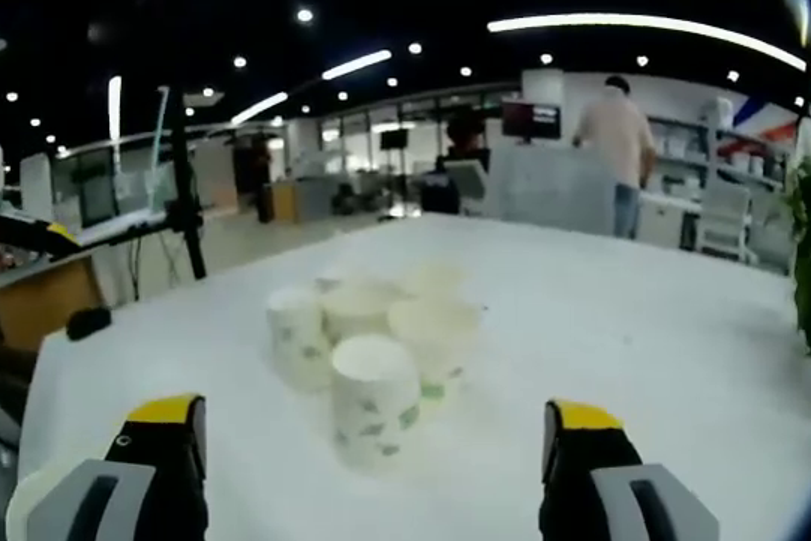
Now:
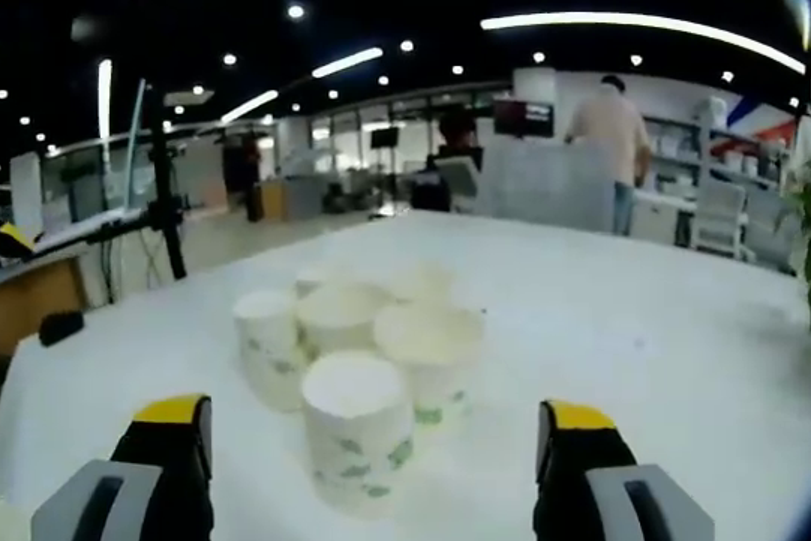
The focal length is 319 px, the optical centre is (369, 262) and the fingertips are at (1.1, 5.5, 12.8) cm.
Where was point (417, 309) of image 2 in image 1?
[426, 304]
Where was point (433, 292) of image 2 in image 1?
[442, 290]
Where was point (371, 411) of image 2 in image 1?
[387, 379]
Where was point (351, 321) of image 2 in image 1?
[369, 311]
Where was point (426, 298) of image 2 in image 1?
[434, 295]
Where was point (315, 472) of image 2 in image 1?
[338, 437]
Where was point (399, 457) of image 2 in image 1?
[408, 419]
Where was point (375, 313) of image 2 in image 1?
[389, 306]
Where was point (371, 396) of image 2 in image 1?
[386, 367]
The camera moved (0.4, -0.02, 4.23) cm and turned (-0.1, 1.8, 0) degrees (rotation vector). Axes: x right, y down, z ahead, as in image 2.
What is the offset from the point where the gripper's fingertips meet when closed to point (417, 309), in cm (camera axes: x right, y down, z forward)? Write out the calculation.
Same point in image 1: (426, 304)
Lens distortion: small
Without the rotation = (426, 304) rotated by (0.1, -1.8, 0) degrees = (416, 303)
Disparity in y = 303 - 309 = -6 px, too small to triangulate
Estimated depth ≈ 21.3 cm
Right of the camera = (x - centre x) · depth / focal length = (417 - 369) · 21.3 / 319 = 3.2 cm
Down from the camera = (y - centre y) · depth / focal length = (309 - 262) · 21.3 / 319 = 3.1 cm
Offset = (right, down, depth) - fingertips = (3.2, 3.1, 21.3) - (1.1, 5.5, 12.8) = (2.1, -2.4, 8.5) cm
Is that point where the fingertips would close? no
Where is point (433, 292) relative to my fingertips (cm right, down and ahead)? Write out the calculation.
Same point in image 1: (442, 290)
Lens distortion: small
Without the rotation = (442, 290) rotated by (0.1, -1.8, 0) degrees = (432, 289)
Disparity in y = 289 - 292 = -3 px, too small to triangulate
Estimated depth ≈ 24.2 cm
Right of the camera = (x - centre x) · depth / focal length = (433 - 369) · 24.2 / 319 = 4.9 cm
Down from the camera = (y - centre y) · depth / focal length = (292 - 262) · 24.2 / 319 = 2.3 cm
Offset = (right, down, depth) - fingertips = (4.9, 2.3, 24.2) - (1.1, 5.5, 12.8) = (3.8, -3.2, 11.4) cm
Is that point where the fingertips would close? no
